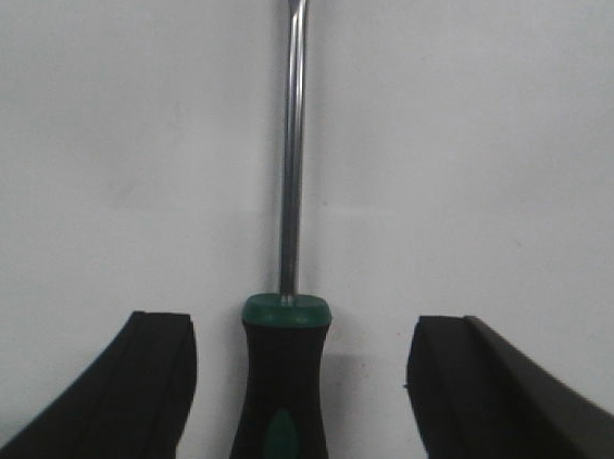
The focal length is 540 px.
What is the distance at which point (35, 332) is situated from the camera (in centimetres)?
16.1

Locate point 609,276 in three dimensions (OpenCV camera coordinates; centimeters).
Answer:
(9.3, 1.4, 16.9)

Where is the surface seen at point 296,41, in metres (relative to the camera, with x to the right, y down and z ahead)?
(-0.003, -0.054, 0.155)

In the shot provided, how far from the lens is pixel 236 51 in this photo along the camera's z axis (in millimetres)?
157

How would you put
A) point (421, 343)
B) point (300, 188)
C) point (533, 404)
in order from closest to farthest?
1. point (533, 404)
2. point (421, 343)
3. point (300, 188)

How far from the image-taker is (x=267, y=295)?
157mm

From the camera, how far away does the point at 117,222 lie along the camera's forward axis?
0.524ft

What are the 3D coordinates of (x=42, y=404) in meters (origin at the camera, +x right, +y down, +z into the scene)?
(-0.078, 0.052, 0.163)

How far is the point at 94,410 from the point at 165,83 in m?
0.103

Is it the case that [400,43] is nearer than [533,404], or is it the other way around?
[533,404]

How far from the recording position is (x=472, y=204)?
0.165 metres

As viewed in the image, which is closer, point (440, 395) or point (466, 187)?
point (440, 395)

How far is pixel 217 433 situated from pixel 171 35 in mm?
120

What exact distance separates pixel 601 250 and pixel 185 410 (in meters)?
0.134

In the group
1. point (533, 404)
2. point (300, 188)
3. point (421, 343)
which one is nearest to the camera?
point (533, 404)

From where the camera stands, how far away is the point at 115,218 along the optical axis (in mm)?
160

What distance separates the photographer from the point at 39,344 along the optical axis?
0.161m

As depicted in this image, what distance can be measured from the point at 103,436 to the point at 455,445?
2.02 inches

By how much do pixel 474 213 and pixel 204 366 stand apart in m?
0.094

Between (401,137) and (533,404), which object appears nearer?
(533,404)

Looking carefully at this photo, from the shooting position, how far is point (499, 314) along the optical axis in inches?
6.63

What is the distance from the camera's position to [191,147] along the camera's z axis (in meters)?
0.159

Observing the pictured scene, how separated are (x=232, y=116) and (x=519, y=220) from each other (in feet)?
0.305
